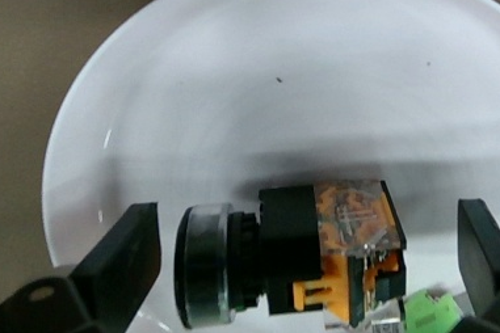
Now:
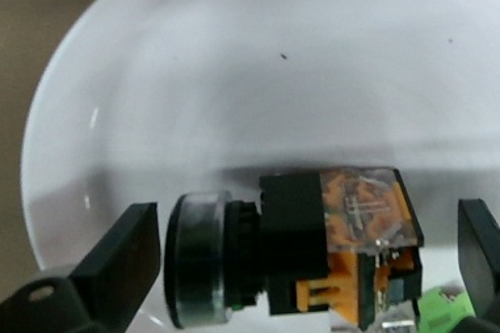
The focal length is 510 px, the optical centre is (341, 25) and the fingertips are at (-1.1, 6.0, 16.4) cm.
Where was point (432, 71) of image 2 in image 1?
[413, 90]
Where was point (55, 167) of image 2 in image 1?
[72, 172]
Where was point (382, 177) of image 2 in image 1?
[370, 189]
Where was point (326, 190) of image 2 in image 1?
[319, 201]
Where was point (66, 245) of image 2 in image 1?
[79, 244]
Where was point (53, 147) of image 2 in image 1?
[71, 157]
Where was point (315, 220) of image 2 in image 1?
[309, 228]
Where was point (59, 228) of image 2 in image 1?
[74, 227]
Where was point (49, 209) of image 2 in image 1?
[65, 209]
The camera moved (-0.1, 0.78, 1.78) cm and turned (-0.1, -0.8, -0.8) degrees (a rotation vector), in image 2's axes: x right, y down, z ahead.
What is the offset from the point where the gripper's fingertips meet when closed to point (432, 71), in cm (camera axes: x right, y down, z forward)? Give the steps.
In image 1: (413, 90)
Lens distortion: small
Corrected for the turn = (413, 90) rotated by (0.1, 0.8, 0.8) degrees = (419, 90)
Parallax in y = 90 − 71 = 19 px
Pixels from centre = 90 − 25 = 65 px
Depth = (focal length × move down − pixels from centre × move ahead) / parallax = (510 × 0.78 − 65 × 1.78) / 19 = (397.8 − 115.7) / 19 = 282.1 / 19 = 14.8 cm
Right of the camera = (x − centre x) × depth / focal length = (432 − 341) × 14.8 / 510 = 2.6 cm
Down from the camera = (y − centre y) × depth / focal length = (71 − 25) × 14.8 / 510 = 1.3 cm
Offset = (right, down, depth) − fingertips = (2.6, 1.3, 14.8) − (-1.1, 6.0, 16.4) = (3.7, -4.7, -1.6) cm
Is that point where the fingertips would close? no
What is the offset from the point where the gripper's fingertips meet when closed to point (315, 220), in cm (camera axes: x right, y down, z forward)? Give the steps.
In image 1: (309, 228)
Lens distortion: small
Corrected for the turn = (309, 228) rotated by (0.1, 0.8, 0.8) degrees = (313, 226)
Parallax in y = 226 − 220 = 6 px, too small to triangulate
Depth ≈ 13.7 cm
Right of the camera = (x − centre x) × depth / focal length = (315 − 341) × 13.7 / 510 = -0.7 cm
Down from the camera = (y − centre y) × depth / focal length = (220 − 25) × 13.7 / 510 = 5.2 cm
Offset = (right, down, depth) − fingertips = (-0.7, 5.2, 13.7) − (-1.1, 6.0, 16.4) = (0.4, -0.8, -2.7) cm
Is that point where the fingertips would close? maybe
